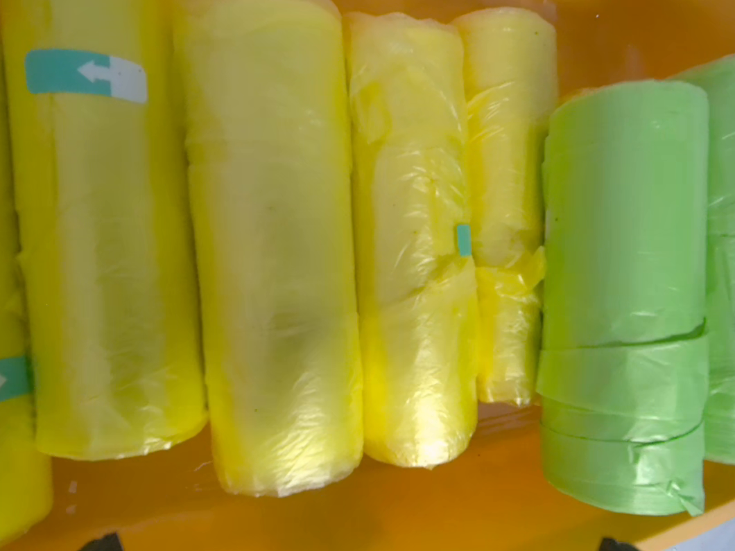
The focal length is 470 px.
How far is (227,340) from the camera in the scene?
0.429 ft

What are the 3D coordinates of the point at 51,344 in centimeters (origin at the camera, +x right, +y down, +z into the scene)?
(-8.2, 1.7, 12.2)

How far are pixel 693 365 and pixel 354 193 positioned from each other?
0.373 feet

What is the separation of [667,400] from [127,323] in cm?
15.3

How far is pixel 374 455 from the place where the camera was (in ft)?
0.533

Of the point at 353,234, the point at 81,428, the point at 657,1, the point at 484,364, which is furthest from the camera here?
the point at 657,1

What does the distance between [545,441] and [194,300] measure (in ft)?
0.403

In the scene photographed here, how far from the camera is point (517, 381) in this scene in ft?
0.546

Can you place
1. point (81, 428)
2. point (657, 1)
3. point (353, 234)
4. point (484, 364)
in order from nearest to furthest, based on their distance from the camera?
point (81, 428)
point (353, 234)
point (484, 364)
point (657, 1)

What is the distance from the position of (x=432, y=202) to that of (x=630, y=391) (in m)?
0.080

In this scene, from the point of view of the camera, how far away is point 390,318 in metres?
0.149

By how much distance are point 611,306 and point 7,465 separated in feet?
0.557

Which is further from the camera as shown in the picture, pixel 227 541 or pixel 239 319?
pixel 227 541

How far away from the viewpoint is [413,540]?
16.4 centimetres

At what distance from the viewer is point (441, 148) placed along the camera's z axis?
0.493 feet

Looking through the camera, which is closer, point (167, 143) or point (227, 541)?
point (167, 143)

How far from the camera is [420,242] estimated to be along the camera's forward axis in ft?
0.488

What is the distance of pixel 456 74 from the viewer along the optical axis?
6.12 inches

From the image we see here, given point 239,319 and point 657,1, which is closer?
point 239,319

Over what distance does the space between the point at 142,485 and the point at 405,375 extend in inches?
4.02

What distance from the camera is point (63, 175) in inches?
4.77

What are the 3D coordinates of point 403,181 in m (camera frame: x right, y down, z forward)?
(0.012, -0.027, 0.147)

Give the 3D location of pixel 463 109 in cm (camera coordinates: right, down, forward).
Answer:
(3.3, -5.3, 16.1)
